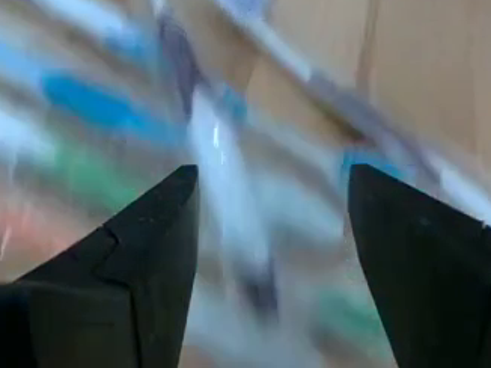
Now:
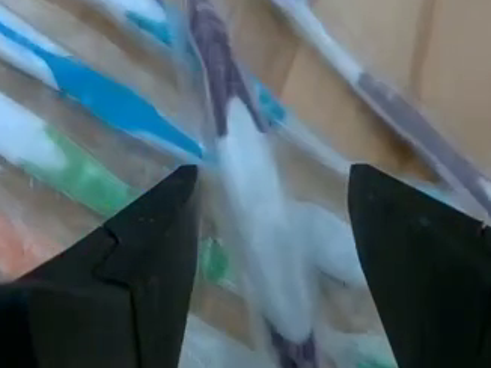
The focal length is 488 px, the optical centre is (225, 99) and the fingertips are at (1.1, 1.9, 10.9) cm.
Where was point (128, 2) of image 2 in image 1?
[107, 28]
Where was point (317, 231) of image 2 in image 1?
[278, 194]
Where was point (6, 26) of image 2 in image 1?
[3, 52]
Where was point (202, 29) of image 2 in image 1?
[170, 42]
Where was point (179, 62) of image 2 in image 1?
[153, 73]
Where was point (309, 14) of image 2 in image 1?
[264, 28]
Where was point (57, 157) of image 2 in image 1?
[52, 153]
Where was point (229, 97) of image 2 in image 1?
[196, 91]
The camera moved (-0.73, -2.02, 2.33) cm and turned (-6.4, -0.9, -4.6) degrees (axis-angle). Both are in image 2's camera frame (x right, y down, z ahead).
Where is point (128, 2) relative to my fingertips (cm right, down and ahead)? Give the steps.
Match in image 1: (107, 28)
Lens distortion: small
Corrected for the turn = (107, 28) rotated by (6.4, 0.9, 4.6) degrees = (121, -38)
Disparity in y = -38 - 2 = -40 px
Pixels from centre = -38 - 99 = -137 px
Depth = (focal length × move down - pixels from centre × move ahead) / disparity = (488 × (-2.02) - (-137) × 2.33) / (-40) = (-985.76 - (-319.21)) / (-40) = -666.55 / (-40) = 16.7 cm
Right of the camera = (x - centre x) × depth / focal length = (128 - 225) × 16.7 / 488 = -3.3 cm
Down from the camera = (y - centre y) × depth / focal length = (2 - 99) × 16.7 / 488 = -3.3 cm
Offset = (right, down, depth) - fingertips = (-3.3, -3.3, 16.7) - (1.1, 1.9, 10.9) = (-4.4, -5.2, 5.8) cm
Between the fingers? no
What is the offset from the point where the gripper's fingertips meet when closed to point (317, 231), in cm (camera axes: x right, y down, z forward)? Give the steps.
Match in image 1: (278, 194)
Lens distortion: small
Corrected for the turn = (278, 194) rotated by (6.4, 0.9, 4.6) degrees = (279, 143)
Disparity in y = 143 - 231 = -88 px
Pixels from centre = 143 - 99 = 44 px
Depth = (focal length × move down - pixels from centre × move ahead) / disparity = (488 × (-2.02) - 44 × 2.33) / (-88) = (-985.76 - 102.52) / (-88) = -1088.28 / (-88) = 12.4 cm
Right of the camera = (x - centre x) × depth / focal length = (317 - 225) × 12.4 / 488 = 2.3 cm
Down from the camera = (y - centre y) × depth / focal length = (231 - 99) × 12.4 / 488 = 3.4 cm
Offset = (right, down, depth) - fingertips = (2.3, 3.4, 12.4) - (1.1, 1.9, 10.9) = (1.2, 1.5, 1.5) cm
Between the fingers? no
